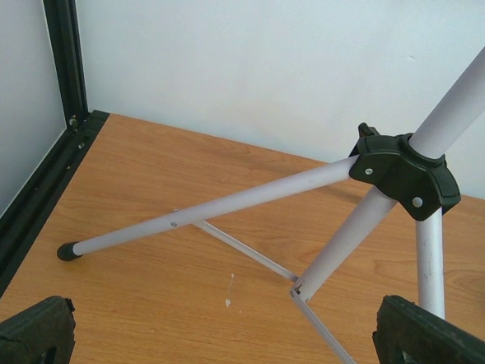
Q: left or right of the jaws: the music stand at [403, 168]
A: right
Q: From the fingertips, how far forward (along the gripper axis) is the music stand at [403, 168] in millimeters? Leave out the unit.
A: 102
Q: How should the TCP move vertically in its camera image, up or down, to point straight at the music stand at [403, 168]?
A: up
